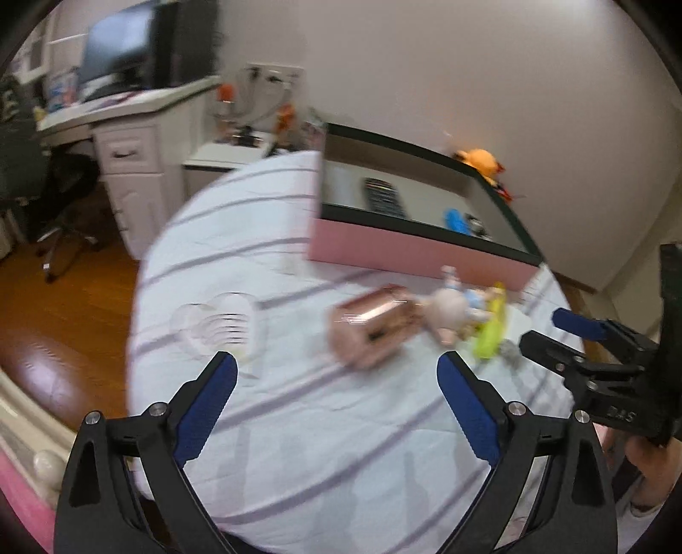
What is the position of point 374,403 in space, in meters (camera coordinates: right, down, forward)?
(0.027, 0.081, 0.159)

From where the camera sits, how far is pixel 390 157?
37.6 cm

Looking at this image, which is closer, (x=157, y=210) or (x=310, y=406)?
(x=310, y=406)

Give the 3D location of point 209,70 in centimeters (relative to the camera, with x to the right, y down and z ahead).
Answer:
(-52.2, -87.4, 73.4)

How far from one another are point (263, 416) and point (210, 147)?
108.9 cm

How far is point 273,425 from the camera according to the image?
0.135 meters

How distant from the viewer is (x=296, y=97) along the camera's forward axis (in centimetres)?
94.6

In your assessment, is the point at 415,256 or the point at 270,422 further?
the point at 415,256

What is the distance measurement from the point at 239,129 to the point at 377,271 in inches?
42.61

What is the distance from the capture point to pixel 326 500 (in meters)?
0.111

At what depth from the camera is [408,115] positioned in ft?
3.226

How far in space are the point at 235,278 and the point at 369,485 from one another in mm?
175

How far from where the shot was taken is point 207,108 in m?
0.827

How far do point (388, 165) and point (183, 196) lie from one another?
863 mm

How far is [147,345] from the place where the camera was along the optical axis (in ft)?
0.473

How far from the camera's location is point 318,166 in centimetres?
23.9

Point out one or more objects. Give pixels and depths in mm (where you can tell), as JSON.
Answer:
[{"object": "rose-gold metal can", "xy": [371, 330], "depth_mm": 153}, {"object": "wooden floor", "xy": [64, 307]}]

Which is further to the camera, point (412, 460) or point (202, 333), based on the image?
point (202, 333)
